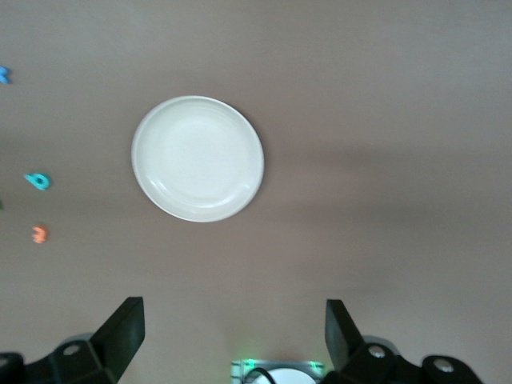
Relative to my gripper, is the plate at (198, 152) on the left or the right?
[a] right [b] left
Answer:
b
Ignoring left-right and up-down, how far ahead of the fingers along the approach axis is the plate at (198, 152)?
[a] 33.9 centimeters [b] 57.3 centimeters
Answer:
a
